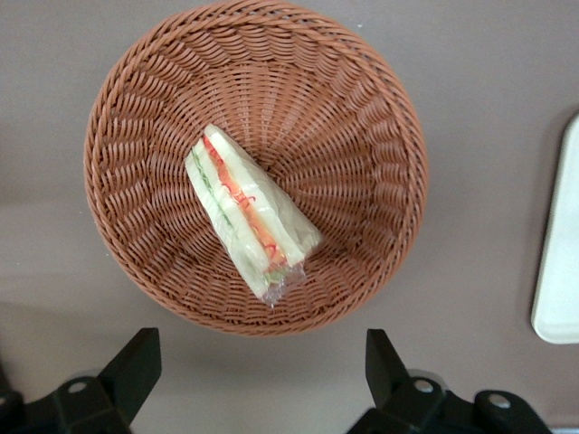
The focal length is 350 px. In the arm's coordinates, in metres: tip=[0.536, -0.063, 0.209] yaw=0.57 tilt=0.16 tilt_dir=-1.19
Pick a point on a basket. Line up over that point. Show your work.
Basket: at (294, 86)
Going straight down, the gripper lands at: (277, 259)
Error right in the picture ≈ 0.011 m
Error up in the picture ≈ 0.118 m
Picture right, in the arm's axes = (cos(yaw), sin(yaw)) = (cos(0.57), sin(0.57)) = (0.842, 0.540)
Picture up, in the arm's axes = (-sin(yaw), cos(yaw)) = (-0.540, 0.842)
Move = error right · picture right + error up · picture up = 0.011 · (0.842, 0.540) + 0.118 · (-0.540, 0.842) = (-0.054, 0.105) m
Goal = tip + move = (0.536, -0.063) + (-0.054, 0.105) = (0.482, 0.042) m
Distance to move = √((-0.054)² + 0.105²) = 0.118 m
Lined up before the move (within 0.02 m)? 0.118 ≥ 0.02, so no
